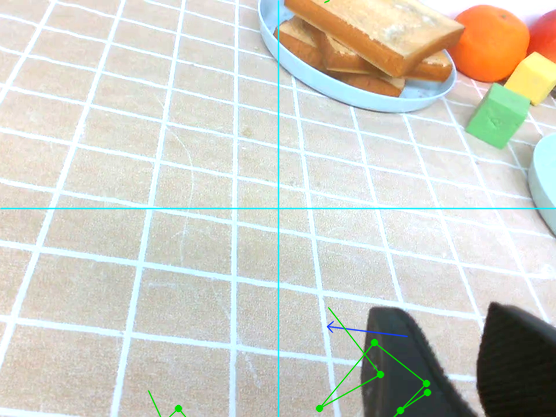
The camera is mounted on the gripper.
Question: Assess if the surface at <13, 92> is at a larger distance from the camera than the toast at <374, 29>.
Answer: no

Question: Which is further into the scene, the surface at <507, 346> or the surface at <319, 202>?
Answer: the surface at <319, 202>

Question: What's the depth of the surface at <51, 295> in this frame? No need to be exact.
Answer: 8 inches

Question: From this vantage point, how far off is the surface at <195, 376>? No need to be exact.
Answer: 8 inches

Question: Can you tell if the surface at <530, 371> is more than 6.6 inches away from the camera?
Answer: no

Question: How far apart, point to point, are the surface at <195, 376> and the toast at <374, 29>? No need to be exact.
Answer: 12 inches

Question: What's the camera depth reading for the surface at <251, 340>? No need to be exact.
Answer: 9 inches

